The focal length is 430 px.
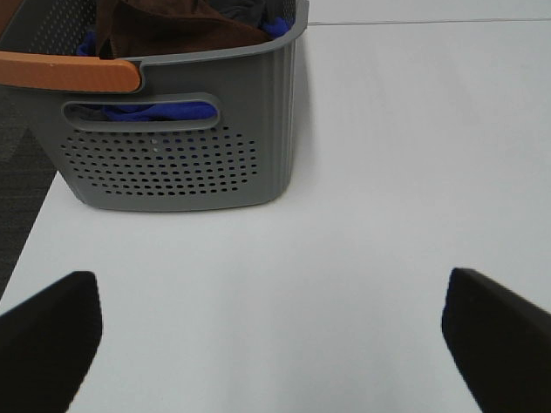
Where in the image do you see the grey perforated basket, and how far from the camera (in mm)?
[178, 164], 390 mm

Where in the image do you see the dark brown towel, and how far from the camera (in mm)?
(174, 24), 463 mm

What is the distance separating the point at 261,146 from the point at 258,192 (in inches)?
2.67

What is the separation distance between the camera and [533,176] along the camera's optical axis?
1.559 ft

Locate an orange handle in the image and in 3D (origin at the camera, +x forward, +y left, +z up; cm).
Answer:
[65,72], at (29.9, 14.6, 9.4)

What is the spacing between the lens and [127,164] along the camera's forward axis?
0.390 m

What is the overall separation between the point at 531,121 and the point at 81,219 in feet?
1.762

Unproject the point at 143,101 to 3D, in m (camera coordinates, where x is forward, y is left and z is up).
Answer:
(0.323, 0.100, 0.079)

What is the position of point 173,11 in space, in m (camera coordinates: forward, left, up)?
(0.501, 0.120, 0.230)

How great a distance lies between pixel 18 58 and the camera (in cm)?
29.8

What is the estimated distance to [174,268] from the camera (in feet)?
1.375

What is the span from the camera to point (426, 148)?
20.02 inches

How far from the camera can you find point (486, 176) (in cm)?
47.8

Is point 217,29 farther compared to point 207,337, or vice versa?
point 217,29

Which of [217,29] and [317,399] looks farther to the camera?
[217,29]

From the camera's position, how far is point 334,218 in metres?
0.450

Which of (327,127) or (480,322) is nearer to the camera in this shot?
(480,322)

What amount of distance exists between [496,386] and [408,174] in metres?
0.404

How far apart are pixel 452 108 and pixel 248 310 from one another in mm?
369

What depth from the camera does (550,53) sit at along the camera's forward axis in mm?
617
